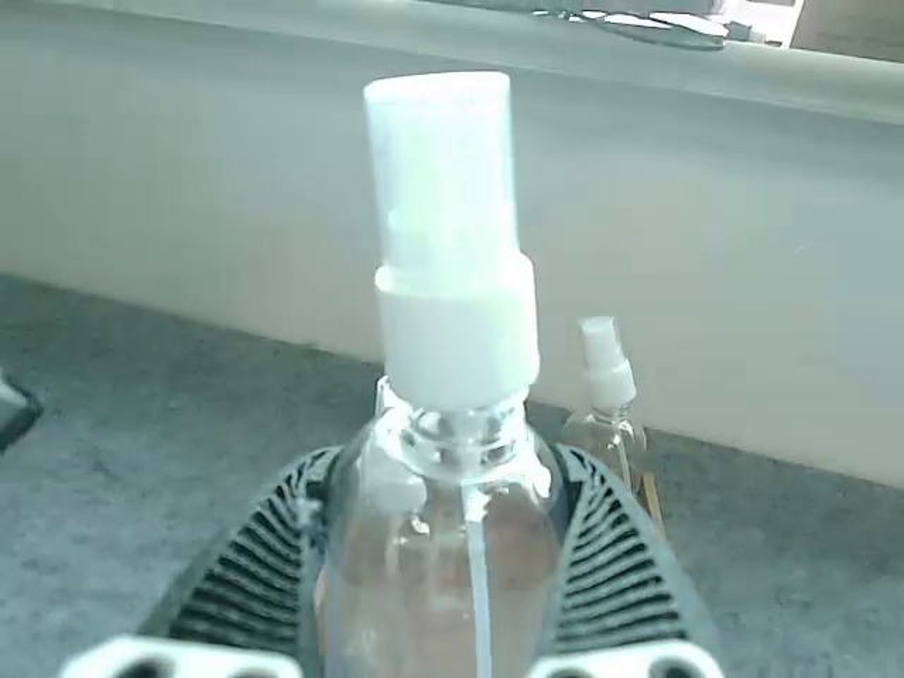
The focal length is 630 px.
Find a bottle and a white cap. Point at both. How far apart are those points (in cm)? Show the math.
Bottle: at (447, 514), depth ~ 9.8 cm
White cap: at (454, 281), depth ~ 8.5 cm
Gap across the image ~ 3.5 cm
Depth gap = 9.8 - 8.5 = 1.3 cm
Total distance = sqrt(gap across the image**2 + depth gap**2) = sqrt(3.5**2 + 1.3**2) = 3.7 cm
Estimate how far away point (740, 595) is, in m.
0.345
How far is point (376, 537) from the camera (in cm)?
10.1
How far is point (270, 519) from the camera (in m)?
0.098
